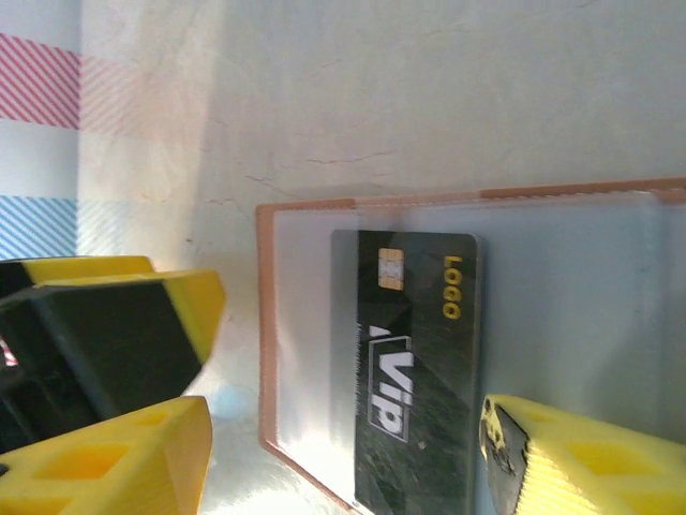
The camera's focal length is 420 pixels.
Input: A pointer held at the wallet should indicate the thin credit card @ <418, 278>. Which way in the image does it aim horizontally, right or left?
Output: left
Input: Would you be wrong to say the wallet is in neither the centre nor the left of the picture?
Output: no
